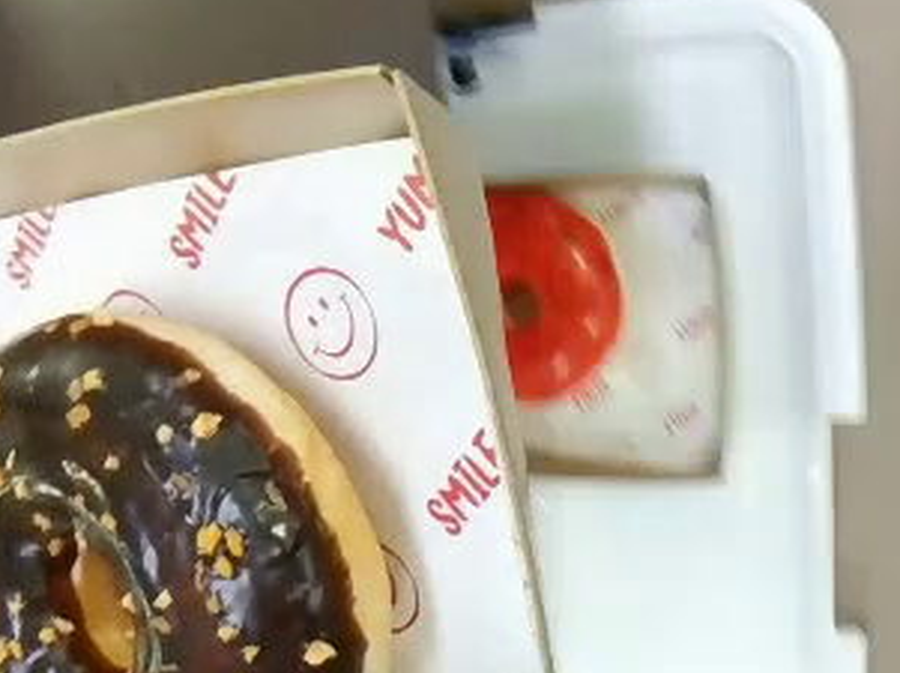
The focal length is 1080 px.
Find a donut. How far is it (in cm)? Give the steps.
Position in the image: (560, 282)
Endpoints: (547, 189), (573, 391)
Span in pixels = sqrt((573 - 547)^2 + (391 - 189)^2) = 204 px
Actual span ≈ 8.8 cm
Distance from the camera = focal length * actual span / span in pixels = 1080 * 8.8 / 204 = 46.6 cm
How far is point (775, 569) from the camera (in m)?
0.49
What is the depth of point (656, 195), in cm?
45.2
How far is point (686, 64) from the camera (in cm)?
42.7
